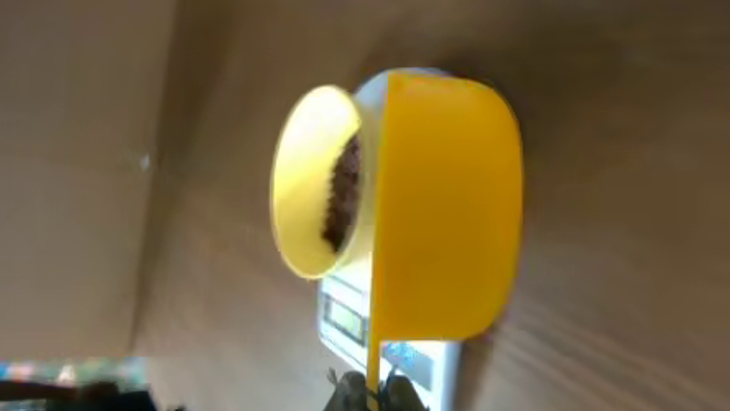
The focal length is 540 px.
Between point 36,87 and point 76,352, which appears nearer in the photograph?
point 36,87

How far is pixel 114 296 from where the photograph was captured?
3.437 ft

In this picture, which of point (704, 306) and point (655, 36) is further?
point (655, 36)

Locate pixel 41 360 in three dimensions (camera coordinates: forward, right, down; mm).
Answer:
(1001, -596, 287)

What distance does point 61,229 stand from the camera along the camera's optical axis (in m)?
0.98

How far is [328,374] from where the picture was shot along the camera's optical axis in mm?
464

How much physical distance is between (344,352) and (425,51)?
0.777 ft

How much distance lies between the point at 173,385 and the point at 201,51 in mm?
521

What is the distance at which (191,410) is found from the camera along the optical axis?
29.45 inches

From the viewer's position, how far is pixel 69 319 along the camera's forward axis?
101.3cm

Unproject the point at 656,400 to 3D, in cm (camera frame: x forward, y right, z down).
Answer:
(23.2, 13.0, 8.7)

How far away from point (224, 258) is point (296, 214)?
0.34m

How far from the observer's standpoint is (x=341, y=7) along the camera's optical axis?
0.50m

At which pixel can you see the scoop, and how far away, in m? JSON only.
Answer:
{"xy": [441, 206], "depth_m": 0.101}

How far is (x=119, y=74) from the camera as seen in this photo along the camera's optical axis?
0.98 meters

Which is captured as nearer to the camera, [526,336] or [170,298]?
[526,336]

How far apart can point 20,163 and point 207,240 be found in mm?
435

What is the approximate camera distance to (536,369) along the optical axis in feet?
0.94
